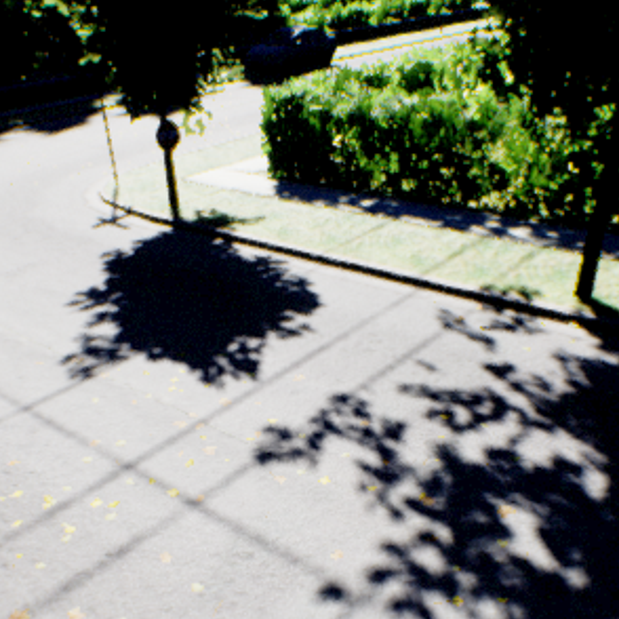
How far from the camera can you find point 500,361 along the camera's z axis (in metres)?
7.94

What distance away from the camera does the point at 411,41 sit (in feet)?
139

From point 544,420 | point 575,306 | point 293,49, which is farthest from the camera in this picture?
point 293,49

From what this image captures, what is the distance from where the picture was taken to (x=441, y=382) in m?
7.53

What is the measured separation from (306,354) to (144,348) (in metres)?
2.08

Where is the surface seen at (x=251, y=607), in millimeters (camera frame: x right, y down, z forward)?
(-420, 2178, 4587)

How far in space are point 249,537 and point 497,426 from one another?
2835 mm

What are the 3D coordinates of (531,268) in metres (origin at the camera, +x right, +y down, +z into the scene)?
(3.17, -0.49, 10.21)

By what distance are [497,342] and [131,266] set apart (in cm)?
606

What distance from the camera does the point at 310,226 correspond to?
1244 cm

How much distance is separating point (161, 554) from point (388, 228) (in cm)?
816

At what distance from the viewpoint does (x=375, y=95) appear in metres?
14.4

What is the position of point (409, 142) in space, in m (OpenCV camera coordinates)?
(1.79, -2.89, 13.32)

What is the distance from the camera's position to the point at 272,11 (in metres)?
37.5

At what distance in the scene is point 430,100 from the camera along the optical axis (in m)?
12.8

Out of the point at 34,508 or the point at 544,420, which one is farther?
the point at 544,420

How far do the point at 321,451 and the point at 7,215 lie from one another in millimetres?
10610

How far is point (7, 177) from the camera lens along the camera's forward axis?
17.3 m

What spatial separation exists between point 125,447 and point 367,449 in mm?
2402

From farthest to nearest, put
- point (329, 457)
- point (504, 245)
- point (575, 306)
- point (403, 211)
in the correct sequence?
point (403, 211) → point (504, 245) → point (575, 306) → point (329, 457)

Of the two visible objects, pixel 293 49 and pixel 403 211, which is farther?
pixel 293 49

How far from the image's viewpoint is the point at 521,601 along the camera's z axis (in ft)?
15.1
